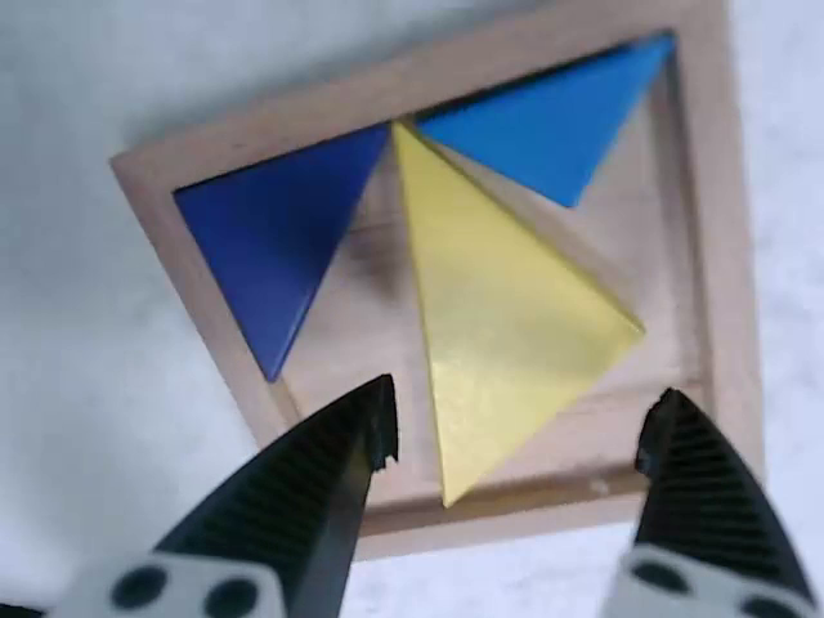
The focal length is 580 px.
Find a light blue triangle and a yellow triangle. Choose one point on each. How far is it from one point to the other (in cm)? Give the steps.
Light blue triangle: pixel (568, 115), depth ≈ 11.8 cm
Yellow triangle: pixel (507, 335), depth ≈ 14.3 cm
Offset across the image ≈ 4.7 cm
Depth offset = 14.3 - 11.8 = 2.5 cm
Total distance = sqrt(offset across the image^2 + depth offset^2) = sqrt(4.7^2 + 2.5^2) = 5.3 cm
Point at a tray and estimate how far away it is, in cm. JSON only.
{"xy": [725, 259], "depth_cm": 12.9}
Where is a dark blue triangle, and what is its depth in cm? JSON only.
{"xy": [277, 245], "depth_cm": 13.4}
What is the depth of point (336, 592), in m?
0.094
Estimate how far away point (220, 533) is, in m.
0.083
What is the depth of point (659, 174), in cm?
12.6
